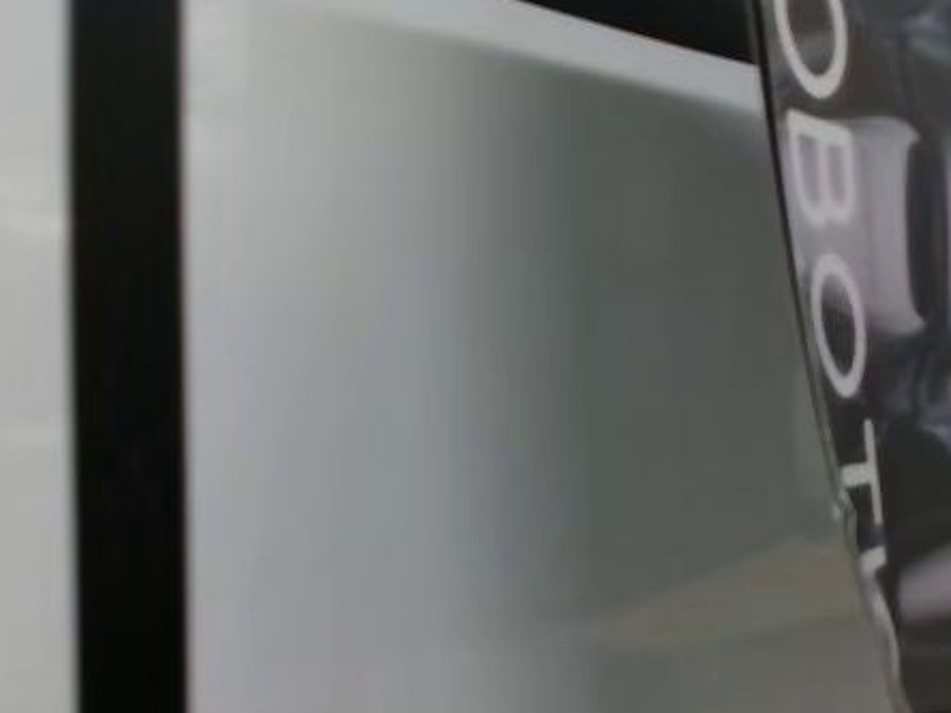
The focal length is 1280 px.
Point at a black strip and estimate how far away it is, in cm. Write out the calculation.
Position in the image: (123, 20)
Endpoints: (76, 492), (183, 492)
Size in the image = 183 - 76 = 107 px
True size ~ 1.4 cm
Depth = focal length * true size / size in the image = 1280 * 1.4 / 107 = 16.7 cm
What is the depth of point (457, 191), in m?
0.204
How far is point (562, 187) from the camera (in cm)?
21.7
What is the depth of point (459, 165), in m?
0.204
